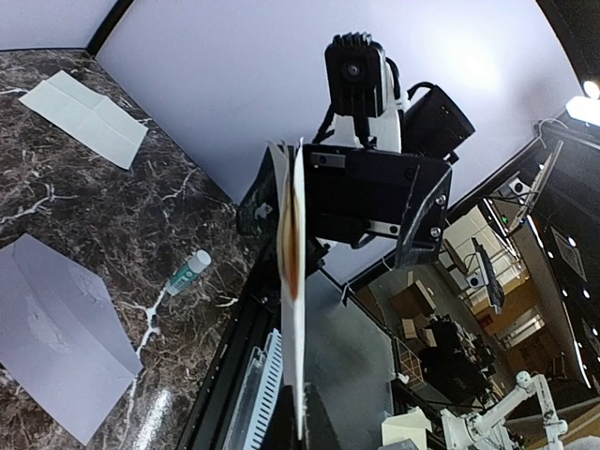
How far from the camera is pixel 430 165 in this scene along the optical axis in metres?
0.182

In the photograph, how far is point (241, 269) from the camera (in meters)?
0.623

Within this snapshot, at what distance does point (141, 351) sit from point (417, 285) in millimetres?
3497

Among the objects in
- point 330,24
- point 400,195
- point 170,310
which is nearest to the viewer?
point 400,195

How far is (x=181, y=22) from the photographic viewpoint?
26.28 inches

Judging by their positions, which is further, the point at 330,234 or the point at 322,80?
the point at 322,80

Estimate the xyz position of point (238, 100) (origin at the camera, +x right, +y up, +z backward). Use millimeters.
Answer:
(-130, 306, -738)

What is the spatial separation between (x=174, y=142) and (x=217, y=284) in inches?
15.20

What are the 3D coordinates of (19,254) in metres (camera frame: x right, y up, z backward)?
(-0.321, -0.033, -0.284)

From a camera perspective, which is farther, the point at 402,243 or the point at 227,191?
the point at 227,191

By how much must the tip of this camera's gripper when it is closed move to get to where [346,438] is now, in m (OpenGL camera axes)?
(0.100, -0.343, -0.417)

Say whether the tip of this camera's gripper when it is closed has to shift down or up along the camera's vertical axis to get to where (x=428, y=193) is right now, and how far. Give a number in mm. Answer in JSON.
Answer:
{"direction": "up", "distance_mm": 72}

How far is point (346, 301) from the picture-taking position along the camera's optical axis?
874 millimetres

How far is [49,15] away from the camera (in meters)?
0.461

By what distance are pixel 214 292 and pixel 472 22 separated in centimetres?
81.6

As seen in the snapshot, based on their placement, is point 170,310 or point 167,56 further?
point 167,56

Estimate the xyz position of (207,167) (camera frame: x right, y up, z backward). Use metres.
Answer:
(-0.221, 0.155, -0.819)

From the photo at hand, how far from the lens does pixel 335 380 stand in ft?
1.993

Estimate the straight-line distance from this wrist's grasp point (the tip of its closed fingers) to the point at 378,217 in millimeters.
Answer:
155

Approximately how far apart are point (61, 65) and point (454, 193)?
39.29 inches

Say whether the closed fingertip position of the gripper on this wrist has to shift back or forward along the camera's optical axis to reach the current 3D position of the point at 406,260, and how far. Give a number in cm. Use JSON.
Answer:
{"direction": "forward", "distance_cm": 6.3}

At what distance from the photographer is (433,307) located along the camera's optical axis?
11.040 feet

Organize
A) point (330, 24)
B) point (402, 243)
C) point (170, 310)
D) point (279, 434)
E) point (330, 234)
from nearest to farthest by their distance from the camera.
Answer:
point (279, 434), point (402, 243), point (330, 234), point (170, 310), point (330, 24)

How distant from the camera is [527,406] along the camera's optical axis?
1801mm

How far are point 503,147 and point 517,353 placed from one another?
5295 millimetres

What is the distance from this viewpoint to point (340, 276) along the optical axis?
90.5 centimetres

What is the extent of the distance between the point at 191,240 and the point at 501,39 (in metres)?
0.837
